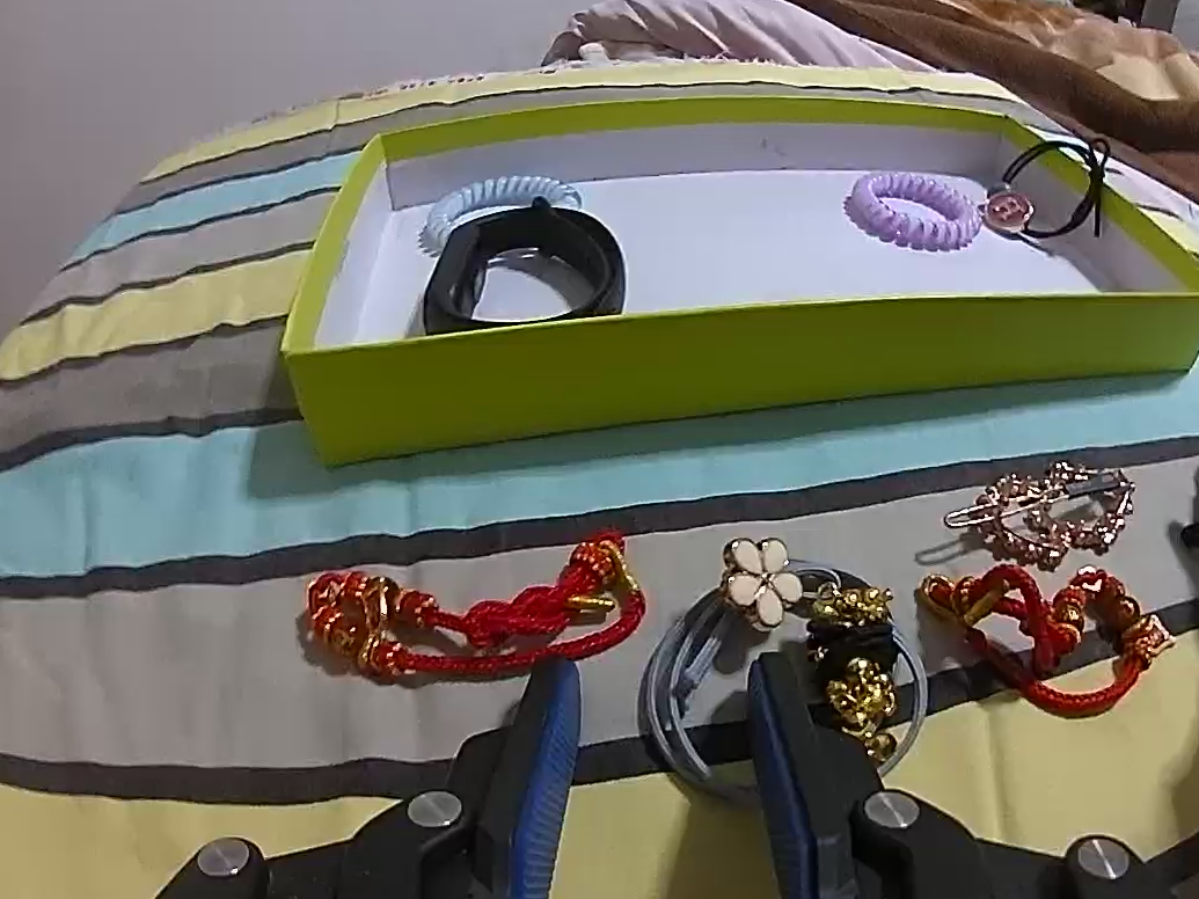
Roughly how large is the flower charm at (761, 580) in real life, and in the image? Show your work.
Actual size ≈ 1.6 cm
Endpoints: (761, 541), (761, 628)
Apparent size = 628 − 541 = 87 px
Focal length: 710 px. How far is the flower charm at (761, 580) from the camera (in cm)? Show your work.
Distance from the camera = focal length × actual size / apparent size = 710 × 1.6 / 87 = 13.1 cm
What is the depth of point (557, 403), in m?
0.161
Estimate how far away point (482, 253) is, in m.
0.205
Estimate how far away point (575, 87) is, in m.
0.359
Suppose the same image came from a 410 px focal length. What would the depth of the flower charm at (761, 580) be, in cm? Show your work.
Distance from the camera = focal length × actual size / apparent size = 410 × 1.6 / 87 = 7.5 cm
